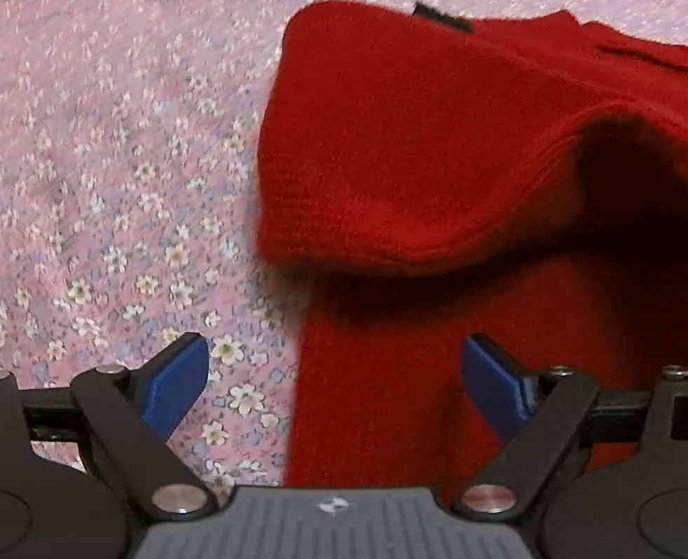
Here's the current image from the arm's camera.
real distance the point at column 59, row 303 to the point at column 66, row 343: 0.02 meters
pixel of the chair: Not in view
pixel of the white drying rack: No white drying rack in view
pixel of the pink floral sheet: column 55, row 130
